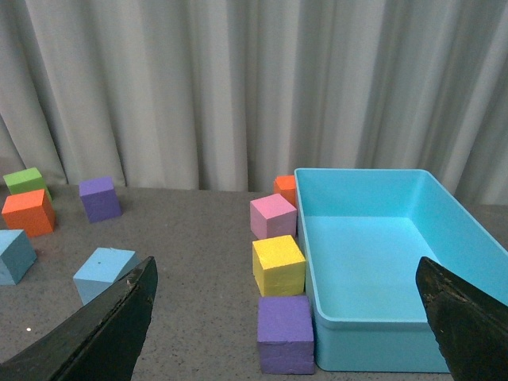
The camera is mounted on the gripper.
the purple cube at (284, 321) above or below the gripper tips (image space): below
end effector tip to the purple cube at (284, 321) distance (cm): 26.4
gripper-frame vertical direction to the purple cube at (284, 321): down
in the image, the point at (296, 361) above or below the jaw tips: below
